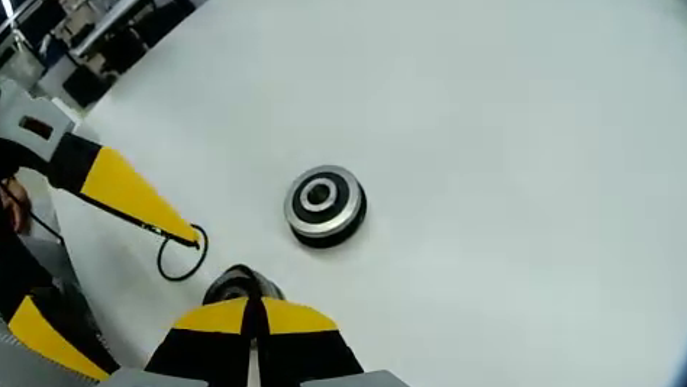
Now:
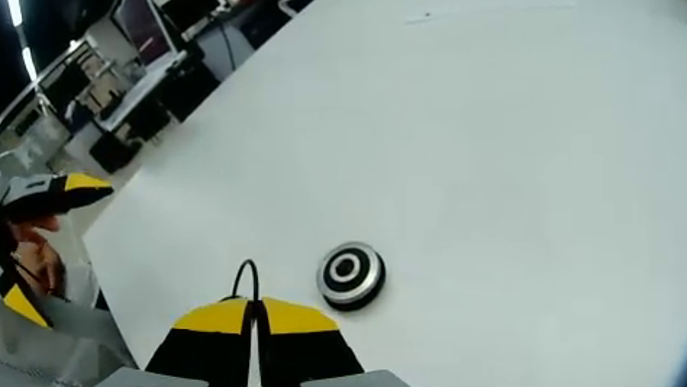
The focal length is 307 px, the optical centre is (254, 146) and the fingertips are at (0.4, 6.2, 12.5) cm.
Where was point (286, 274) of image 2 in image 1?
[250, 202]
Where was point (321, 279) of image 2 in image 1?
[289, 205]
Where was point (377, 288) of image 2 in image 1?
[355, 222]
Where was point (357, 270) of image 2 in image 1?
[333, 198]
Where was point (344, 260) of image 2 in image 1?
[318, 185]
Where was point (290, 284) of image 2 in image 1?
[255, 213]
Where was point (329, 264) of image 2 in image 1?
[300, 188]
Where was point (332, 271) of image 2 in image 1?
[303, 197]
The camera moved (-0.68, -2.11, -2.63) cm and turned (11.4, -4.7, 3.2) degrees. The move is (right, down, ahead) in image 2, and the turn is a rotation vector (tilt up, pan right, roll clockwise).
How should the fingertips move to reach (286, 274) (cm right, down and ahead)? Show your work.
Match in image 1: (250, 202)
Lens distortion: small
With the camera's turn undone = (250, 202) rotated by (-11.4, 4.7, -3.2) degrees = (281, 268)
Disparity in y = 268 - 274 = -6 px, too small to triangulate
Depth ≈ 21.6 cm
Right of the camera ≈ 2.4 cm
Down from the camera ≈ 9.7 cm
From the fingertips = (right, down, depth) - fingertips = (2.4, 9.7, 21.6) - (0.4, 6.2, 12.5) = (2.0, 3.5, 9.1) cm
Would closing now pinch that exact spot? no
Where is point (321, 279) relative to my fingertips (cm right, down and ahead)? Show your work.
Match in image 1: (289, 205)
Lens distortion: small
With the camera's turn undone = (289, 205) rotated by (-11.4, 4.7, -3.2) degrees = (323, 270)
Disparity in y = 270 - 279 = -9 px, too small to triangulate
Depth ≈ 17.6 cm
Right of the camera ≈ 4.2 cm
Down from the camera ≈ 8.3 cm
From the fingertips = (right, down, depth) - fingertips = (4.2, 8.3, 17.6) - (0.4, 6.2, 12.5) = (3.8, 2.1, 5.1) cm
Would closing now pinch that exact spot? no
